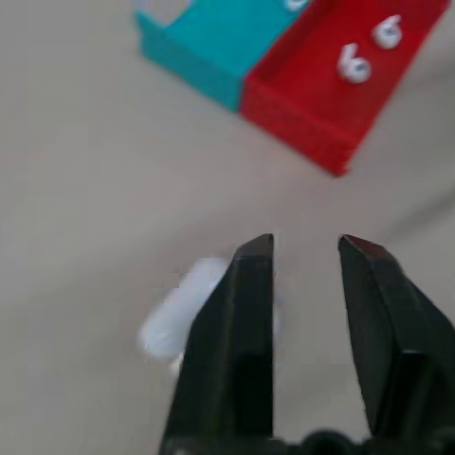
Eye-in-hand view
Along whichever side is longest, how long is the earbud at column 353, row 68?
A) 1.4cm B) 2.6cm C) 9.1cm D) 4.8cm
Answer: B
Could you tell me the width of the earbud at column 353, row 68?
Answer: 1.7cm
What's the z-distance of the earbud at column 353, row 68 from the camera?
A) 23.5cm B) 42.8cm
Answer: A
